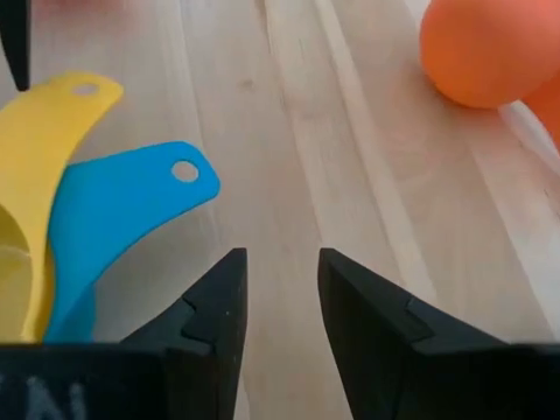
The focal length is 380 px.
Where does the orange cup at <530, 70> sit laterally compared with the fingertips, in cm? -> right by 11.8
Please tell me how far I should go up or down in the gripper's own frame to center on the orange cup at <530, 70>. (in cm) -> up by 5.5
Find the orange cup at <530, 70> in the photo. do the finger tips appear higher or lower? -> lower
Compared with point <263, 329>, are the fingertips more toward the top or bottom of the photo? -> top
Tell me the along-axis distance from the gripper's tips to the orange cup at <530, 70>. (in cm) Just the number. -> 8.6
